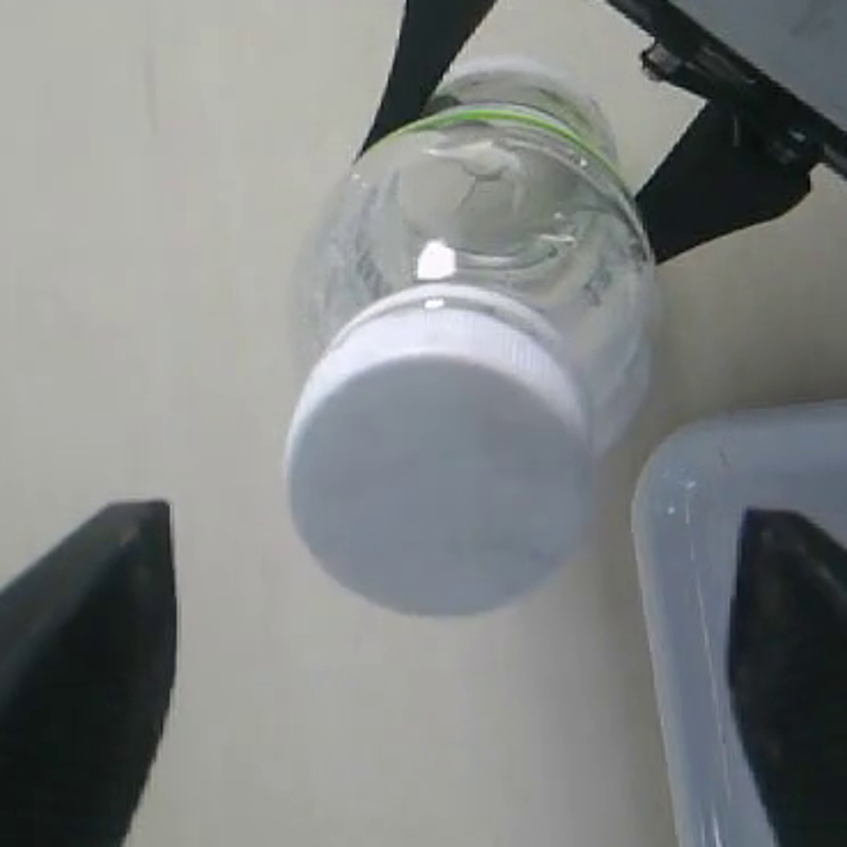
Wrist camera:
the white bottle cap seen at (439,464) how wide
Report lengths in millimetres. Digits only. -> 38
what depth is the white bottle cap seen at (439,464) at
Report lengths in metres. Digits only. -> 0.139
